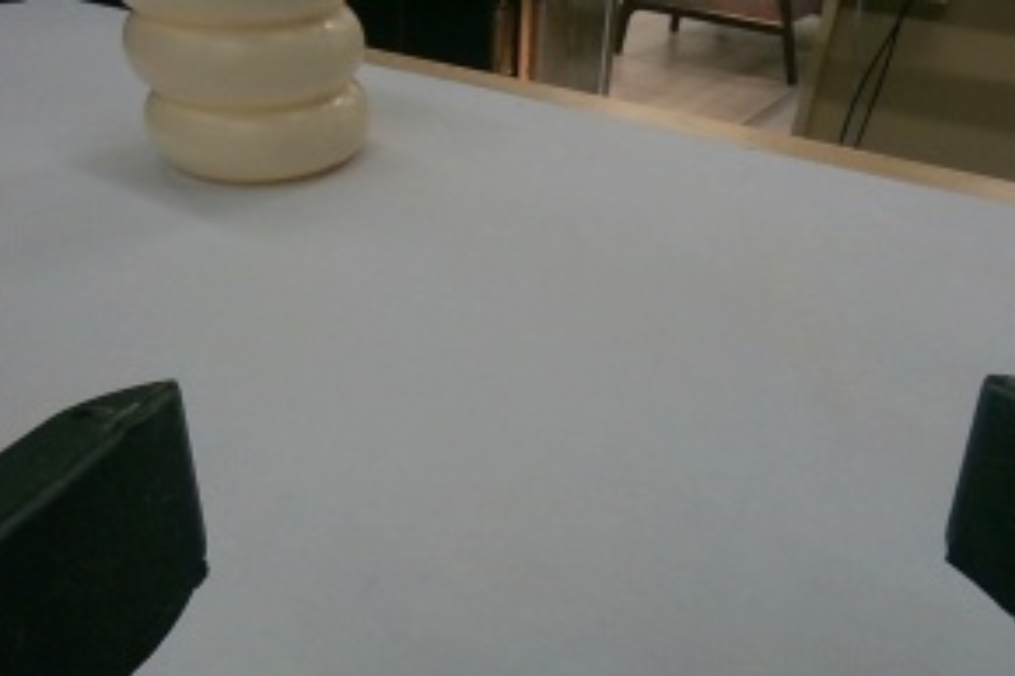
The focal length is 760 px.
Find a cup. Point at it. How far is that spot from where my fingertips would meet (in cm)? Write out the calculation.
Where the fingertips would meet: at (580, 464), depth: about 11.2 cm
Cup: at (246, 85), depth: about 31.3 cm
Ahead = object depth - fingertip depth = 31.3 - 11.2 = 20.1 cm
Right of the fingertips: about -12.2 cm
Down from the fingertips: about -14.5 cm
Total distance = sqrt(ahead^2 + right^2 + down^2) = sqrt(20.1^2 + (-12.2)^2 + (-14.5)^2) = 27.6 cm
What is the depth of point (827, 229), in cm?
32.4
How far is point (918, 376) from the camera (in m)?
0.239
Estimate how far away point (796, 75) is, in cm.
316.7
